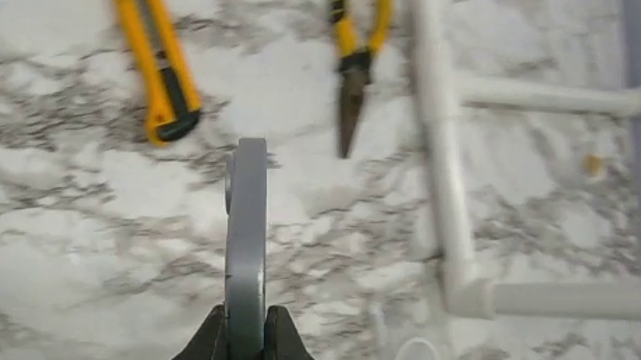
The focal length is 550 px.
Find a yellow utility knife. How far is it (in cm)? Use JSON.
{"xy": [175, 101], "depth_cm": 33.0}
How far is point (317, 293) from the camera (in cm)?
40.4
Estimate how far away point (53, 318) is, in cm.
30.2
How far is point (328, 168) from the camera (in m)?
0.417
